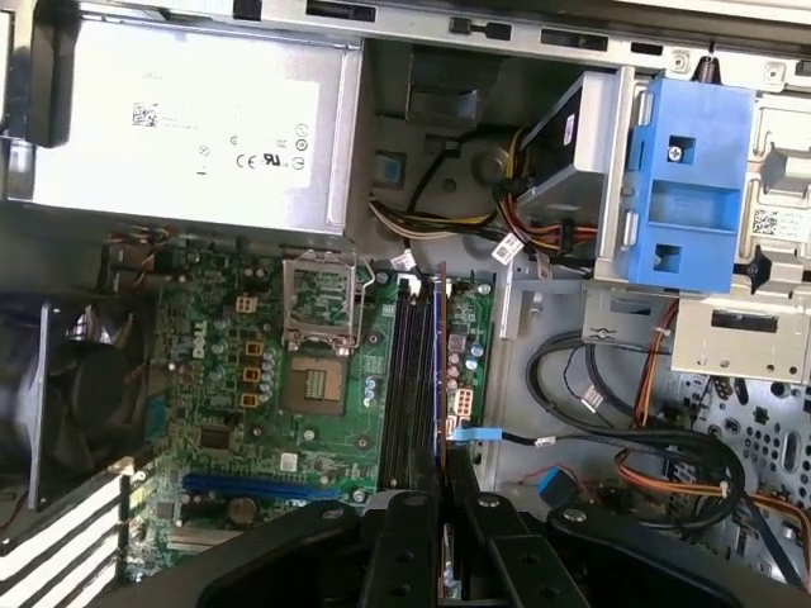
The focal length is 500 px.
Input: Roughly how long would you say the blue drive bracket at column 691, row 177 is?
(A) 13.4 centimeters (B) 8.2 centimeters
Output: (B)
